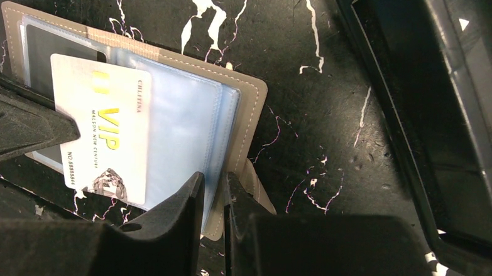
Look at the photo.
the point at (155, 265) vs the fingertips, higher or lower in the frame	lower
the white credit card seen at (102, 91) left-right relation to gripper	left
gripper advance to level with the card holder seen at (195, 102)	0.023 m
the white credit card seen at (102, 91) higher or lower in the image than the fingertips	higher
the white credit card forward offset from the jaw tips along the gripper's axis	0.033 m
